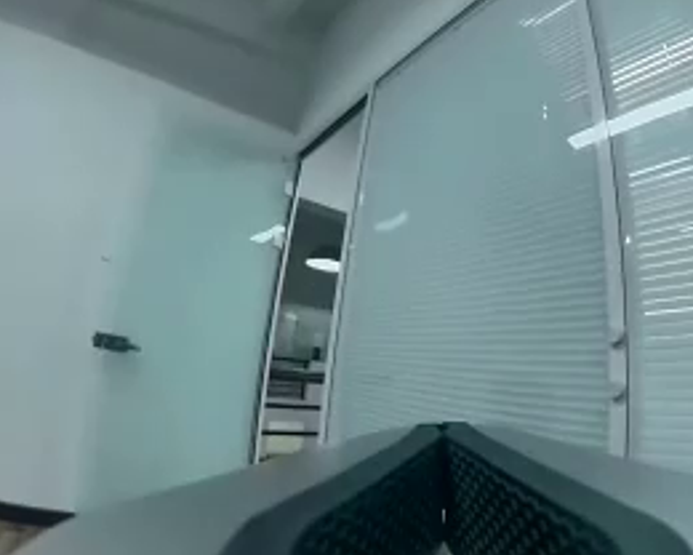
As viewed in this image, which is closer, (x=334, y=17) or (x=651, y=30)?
(x=651, y=30)

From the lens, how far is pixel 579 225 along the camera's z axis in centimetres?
73.9

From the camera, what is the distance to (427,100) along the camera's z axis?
4.453 feet

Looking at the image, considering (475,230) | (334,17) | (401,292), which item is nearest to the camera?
(475,230)

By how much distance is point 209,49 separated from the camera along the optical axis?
2439 mm

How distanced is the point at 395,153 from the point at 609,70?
2.824ft

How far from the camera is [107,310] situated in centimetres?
204.9

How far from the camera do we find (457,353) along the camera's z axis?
998mm

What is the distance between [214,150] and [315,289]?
115.7cm

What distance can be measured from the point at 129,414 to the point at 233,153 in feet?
5.163

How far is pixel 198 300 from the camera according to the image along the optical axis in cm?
226.7

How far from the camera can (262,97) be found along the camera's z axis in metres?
2.588

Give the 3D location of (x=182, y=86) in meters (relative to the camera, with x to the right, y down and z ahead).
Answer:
(-1.058, -1.144, 2.337)

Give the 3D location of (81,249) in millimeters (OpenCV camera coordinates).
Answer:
(-1389, -116, 2010)

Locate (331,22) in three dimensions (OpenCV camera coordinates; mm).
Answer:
(-184, -1924, 2750)

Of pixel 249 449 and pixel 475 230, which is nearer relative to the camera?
pixel 475 230

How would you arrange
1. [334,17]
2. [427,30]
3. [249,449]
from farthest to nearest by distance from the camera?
[334,17], [249,449], [427,30]

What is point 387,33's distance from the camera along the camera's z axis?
180.2 cm

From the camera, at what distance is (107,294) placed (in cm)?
205.5

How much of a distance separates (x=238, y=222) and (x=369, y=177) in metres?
1.081

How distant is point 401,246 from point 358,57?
4.434 ft

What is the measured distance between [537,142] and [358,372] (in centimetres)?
93.6
